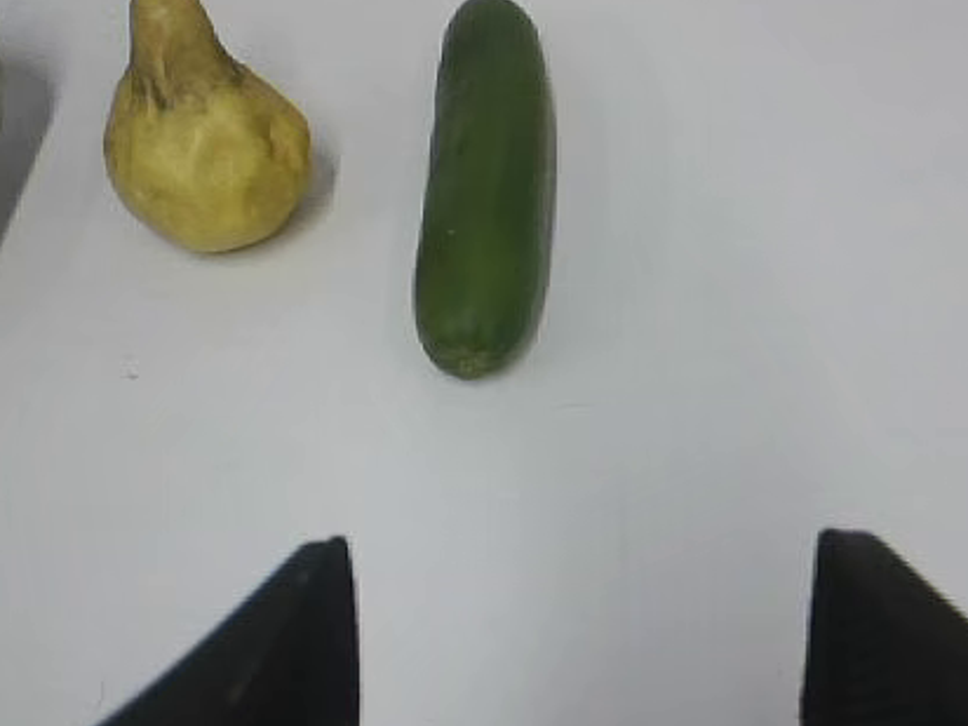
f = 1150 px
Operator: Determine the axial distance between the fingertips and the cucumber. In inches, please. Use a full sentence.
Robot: Along the tool axis, the cucumber sits beyond the tool tip by 10.9 inches.
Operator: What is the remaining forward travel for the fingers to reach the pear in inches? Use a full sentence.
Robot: The pear lies ahead of the gripper tips, along the gripper axis, by 11.2 inches.
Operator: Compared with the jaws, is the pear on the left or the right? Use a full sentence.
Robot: To grasp the pear, the jaws have to slide left.
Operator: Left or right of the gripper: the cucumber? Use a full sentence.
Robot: The lateral correction needed for the cucumber is to the left.
